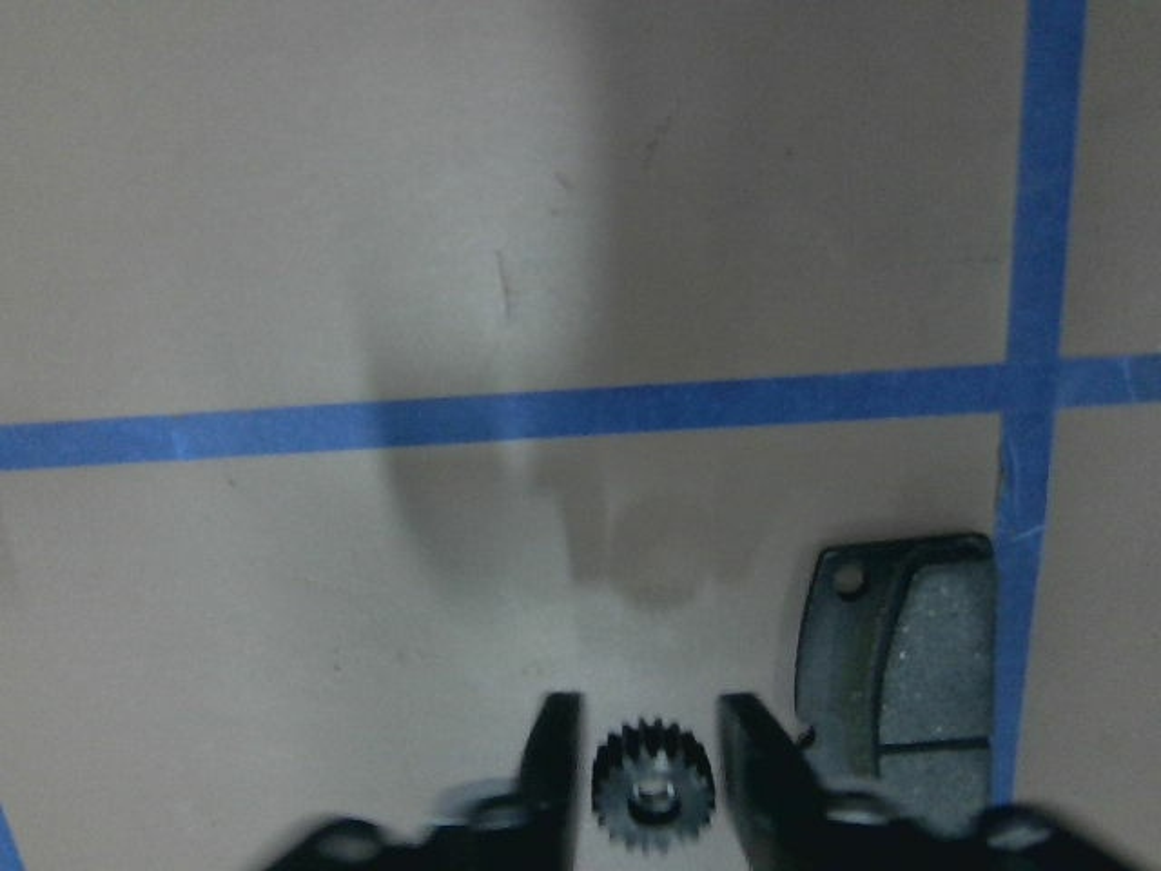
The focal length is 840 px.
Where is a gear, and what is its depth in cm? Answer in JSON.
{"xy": [650, 770], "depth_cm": 16.0}
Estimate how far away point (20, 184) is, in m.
0.157
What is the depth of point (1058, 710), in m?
0.190
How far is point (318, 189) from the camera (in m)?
0.156
